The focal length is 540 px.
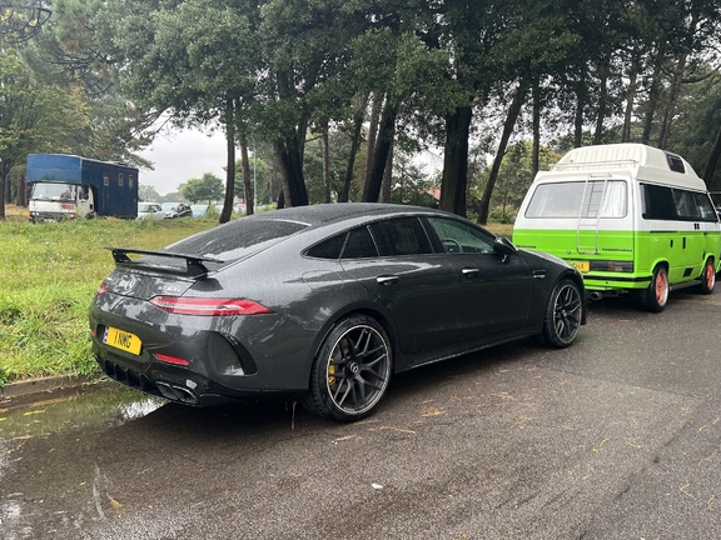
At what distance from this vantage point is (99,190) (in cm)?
2561

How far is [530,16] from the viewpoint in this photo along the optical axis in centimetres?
1381

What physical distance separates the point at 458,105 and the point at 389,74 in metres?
2.06

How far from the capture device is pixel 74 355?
15.8ft

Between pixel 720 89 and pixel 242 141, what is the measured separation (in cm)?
3151

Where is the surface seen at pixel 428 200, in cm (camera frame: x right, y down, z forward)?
(405, -412, 3213)

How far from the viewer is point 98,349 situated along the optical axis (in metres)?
3.86

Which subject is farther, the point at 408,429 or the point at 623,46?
the point at 623,46

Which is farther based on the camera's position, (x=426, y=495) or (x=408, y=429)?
(x=408, y=429)

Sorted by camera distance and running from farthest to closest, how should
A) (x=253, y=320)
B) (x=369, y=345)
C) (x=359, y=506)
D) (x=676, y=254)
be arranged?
(x=676, y=254) > (x=369, y=345) > (x=253, y=320) > (x=359, y=506)

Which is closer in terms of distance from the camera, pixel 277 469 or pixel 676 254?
pixel 277 469

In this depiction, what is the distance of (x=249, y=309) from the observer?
3.31m

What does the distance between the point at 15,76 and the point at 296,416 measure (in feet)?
91.0

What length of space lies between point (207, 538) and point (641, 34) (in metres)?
17.6

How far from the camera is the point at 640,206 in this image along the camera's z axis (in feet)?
23.7

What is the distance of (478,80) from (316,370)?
1279 cm

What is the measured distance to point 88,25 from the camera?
66.4ft

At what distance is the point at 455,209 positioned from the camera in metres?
17.2

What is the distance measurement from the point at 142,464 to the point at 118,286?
4.01 ft

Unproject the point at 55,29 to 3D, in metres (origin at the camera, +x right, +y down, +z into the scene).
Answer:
(-11.63, -9.20, 20.91)

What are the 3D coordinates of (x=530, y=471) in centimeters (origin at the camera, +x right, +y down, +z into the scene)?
(97, 116, 310)

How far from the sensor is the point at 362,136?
29.2 metres

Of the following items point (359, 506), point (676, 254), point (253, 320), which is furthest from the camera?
point (676, 254)
